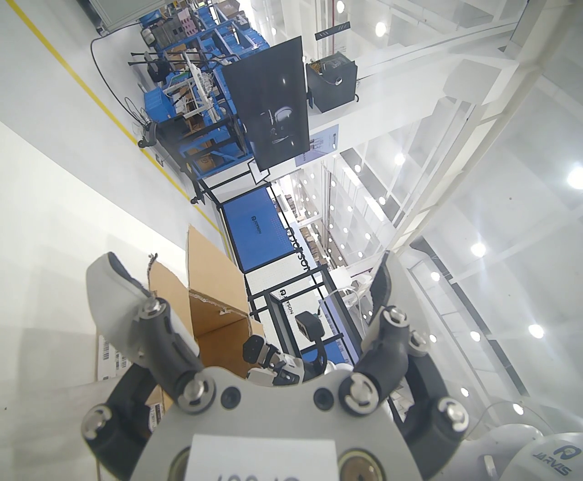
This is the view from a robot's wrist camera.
How much distance separates the camera from the box near (213, 292)? Use a full sentence. Answer: Seen from the camera, the box near (213, 292) lies at a depth of 0.41 m.
Camera-to-spot at pixel (114, 23) range? Use a full sentence. Answer: In camera coordinates, the spot at pixel (114, 23) has a depth of 2.06 m.
In this picture, how far from the camera is the spot at pixel (105, 75)? Use a full sentence. Answer: The spot at pixel (105, 75) appears at a camera distance of 2.01 m.
Give the depth of the spot at pixel (135, 44) relative to the camera. Use a full sentence. Answer: The z-distance from the camera to the spot at pixel (135, 44) is 3.23 m.
Need depth of the spot at pixel (350, 42) from the camera. Use a full sentence. Answer: Judging by eye, the spot at pixel (350, 42) is 6.68 m from the camera.
9 m — is the spot at pixel (374, 58) closer than that to the camera? Answer: Yes.
how far away is the spot at pixel (487, 256) from the camera in this shot
Use a full sentence. Answer: The distance between the lens and the spot at pixel (487, 256) is 6.95 m.
What's the length of the vector from the spot at pixel (135, 44) to the spot at pixel (350, 42)? Use a full sentence. Answer: The Euclidean distance from the spot at pixel (135, 44) to the spot at pixel (350, 42) measures 6.68 m.
